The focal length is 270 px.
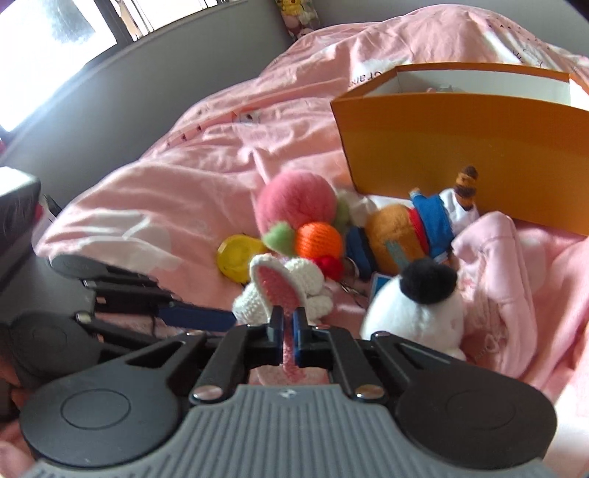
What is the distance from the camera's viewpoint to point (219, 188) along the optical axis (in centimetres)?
34.1

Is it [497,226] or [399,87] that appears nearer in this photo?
[497,226]

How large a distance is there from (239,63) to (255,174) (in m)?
1.611

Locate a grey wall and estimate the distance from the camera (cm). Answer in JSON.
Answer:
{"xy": [110, 103], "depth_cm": 99.8}

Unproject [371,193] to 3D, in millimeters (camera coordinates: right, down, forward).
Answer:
(95, -63, 313)

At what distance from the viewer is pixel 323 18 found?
1651 millimetres

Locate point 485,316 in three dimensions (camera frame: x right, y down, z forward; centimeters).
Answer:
(12.4, 4.4, 14.0)

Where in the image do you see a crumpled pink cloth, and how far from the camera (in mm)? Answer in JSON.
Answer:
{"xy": [497, 265], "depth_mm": 137}

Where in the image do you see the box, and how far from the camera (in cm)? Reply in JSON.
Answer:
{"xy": [460, 147], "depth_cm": 20.0}

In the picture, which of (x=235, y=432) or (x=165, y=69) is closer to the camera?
(x=235, y=432)

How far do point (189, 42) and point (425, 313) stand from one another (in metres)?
1.752

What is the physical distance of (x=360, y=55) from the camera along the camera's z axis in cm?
49.0

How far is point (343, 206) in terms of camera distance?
0.890ft

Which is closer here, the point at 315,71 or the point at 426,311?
the point at 426,311

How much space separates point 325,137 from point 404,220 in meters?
0.228

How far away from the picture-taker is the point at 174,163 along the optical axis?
402mm

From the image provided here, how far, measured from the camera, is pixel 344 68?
52.6cm

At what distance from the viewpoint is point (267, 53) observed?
1.660 m

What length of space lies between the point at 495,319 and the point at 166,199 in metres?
0.384

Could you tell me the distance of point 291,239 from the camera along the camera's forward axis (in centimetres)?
24.5
